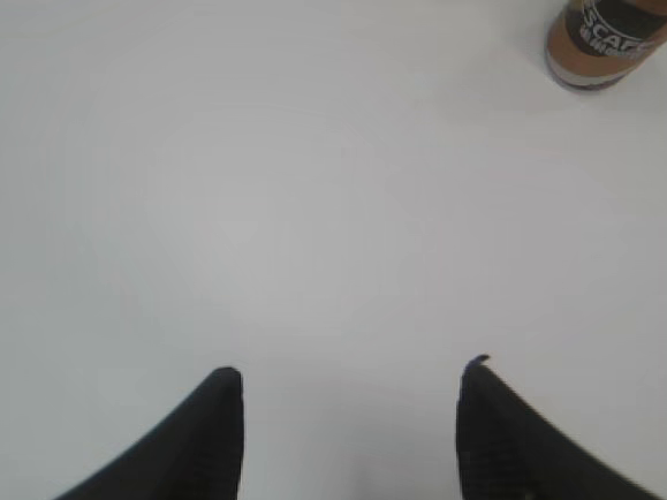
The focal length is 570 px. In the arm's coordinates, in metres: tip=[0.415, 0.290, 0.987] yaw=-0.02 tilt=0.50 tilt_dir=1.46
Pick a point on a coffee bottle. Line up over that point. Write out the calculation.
Coffee bottle: pixel (600, 39)
Where the gripper would land: (328, 358)
Offset right in the image ~ 0.146 m
Offset up in the image ~ 0.176 m
Image right, in the arm's axes = (cos(yaw), sin(yaw)) = (cos(-0.02), sin(-0.02)) = (1.000, -0.020)
Image up, in the arm's axes = (-sin(yaw), cos(yaw)) = (0.020, 1.000)
Move = offset right * image right + offset up * image up = 0.146 * (1.000, -0.020) + 0.176 * (0.020, 1.000) = (0.150, 0.173) m
Target = tip + move = (0.415, 0.290) + (0.150, 0.173) = (0.565, 0.463) m
Distance to move = sqrt(0.150**2 + 0.173**2) = 0.229 m
Lined up already (within 0.02 m)? 0.229 >= 0.02, so no
